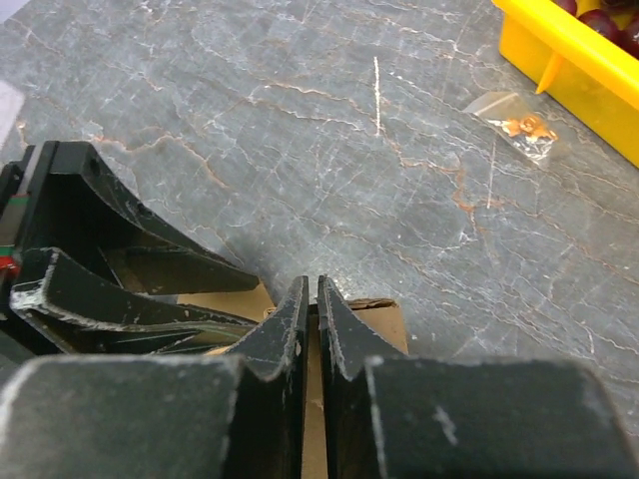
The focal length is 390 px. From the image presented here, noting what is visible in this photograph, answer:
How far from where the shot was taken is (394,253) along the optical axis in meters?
0.25

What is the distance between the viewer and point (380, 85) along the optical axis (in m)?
0.29

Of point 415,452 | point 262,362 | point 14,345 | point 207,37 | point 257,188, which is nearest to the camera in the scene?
point 415,452

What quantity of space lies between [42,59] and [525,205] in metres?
0.46

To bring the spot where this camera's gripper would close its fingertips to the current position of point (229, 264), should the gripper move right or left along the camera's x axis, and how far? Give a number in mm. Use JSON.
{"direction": "left", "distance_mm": 48}

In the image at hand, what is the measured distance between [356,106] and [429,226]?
0.347 feet

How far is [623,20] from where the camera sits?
24.2 centimetres

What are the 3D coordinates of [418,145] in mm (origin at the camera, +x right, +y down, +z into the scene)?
(69, -64, 265)

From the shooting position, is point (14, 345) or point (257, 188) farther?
point (257, 188)

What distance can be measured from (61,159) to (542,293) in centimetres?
24.9

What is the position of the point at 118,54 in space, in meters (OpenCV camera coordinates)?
(-0.187, -0.174, 0.362)

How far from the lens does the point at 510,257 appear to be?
0.23 m

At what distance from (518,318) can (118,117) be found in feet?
1.13

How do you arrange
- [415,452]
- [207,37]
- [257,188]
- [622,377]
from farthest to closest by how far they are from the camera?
[207,37], [257,188], [622,377], [415,452]

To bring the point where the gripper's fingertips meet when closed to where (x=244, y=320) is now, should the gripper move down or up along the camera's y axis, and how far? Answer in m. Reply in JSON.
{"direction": "down", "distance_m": 0.026}

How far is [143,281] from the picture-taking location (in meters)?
0.21

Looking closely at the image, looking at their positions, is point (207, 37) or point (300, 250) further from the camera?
point (207, 37)

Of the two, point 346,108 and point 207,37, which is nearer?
point 346,108

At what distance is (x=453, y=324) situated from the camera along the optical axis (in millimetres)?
226

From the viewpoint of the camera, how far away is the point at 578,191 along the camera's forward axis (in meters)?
0.23

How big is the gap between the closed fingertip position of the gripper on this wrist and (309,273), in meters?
0.11

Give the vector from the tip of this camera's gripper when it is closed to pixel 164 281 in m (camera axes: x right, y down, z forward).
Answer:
(-0.084, 0.005, 0.069)

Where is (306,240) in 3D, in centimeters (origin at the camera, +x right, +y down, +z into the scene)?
(-0.8, 0.1, 26.3)

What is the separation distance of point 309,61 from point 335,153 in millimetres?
88

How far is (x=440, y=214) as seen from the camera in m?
0.25

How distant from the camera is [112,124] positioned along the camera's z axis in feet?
1.10

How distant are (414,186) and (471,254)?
57 millimetres
